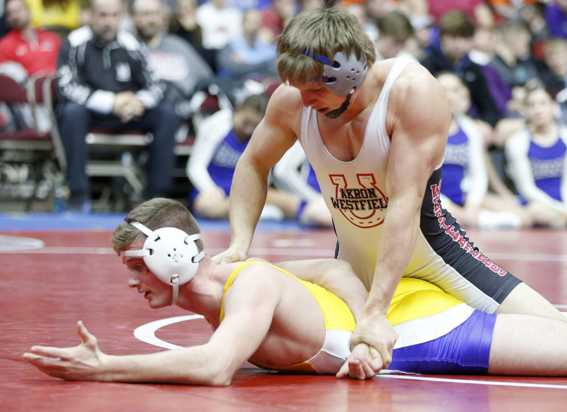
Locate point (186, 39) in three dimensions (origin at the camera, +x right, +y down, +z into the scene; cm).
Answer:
(-123, -212, 1989)

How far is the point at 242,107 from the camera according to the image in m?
15.2

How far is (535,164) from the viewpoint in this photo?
56.9 feet

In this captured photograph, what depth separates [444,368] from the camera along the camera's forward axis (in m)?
5.20

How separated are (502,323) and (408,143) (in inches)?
28.5

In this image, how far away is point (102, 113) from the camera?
53.8ft

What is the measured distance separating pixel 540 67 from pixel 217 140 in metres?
6.36

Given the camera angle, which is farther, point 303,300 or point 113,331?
point 113,331

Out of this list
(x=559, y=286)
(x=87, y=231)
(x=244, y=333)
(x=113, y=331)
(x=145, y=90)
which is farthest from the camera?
(x=145, y=90)

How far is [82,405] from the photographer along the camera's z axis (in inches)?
156

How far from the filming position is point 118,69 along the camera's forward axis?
16.6m

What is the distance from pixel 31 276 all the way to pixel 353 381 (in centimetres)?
435

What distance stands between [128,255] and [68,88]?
37.8ft

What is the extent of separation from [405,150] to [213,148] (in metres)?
11.9

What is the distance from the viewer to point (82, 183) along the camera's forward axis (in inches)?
631

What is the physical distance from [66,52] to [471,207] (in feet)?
14.5

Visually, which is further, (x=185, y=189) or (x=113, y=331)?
(x=185, y=189)

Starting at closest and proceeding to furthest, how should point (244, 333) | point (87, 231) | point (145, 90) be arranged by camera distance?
point (244, 333)
point (87, 231)
point (145, 90)

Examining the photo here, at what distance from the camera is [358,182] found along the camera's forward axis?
5.44m

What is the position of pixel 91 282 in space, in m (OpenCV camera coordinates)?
(-1.07, 0.42, 8.66)

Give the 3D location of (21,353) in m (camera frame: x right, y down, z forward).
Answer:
(-0.89, 0.50, 5.30)

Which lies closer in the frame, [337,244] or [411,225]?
[411,225]

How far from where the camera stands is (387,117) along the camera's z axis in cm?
517
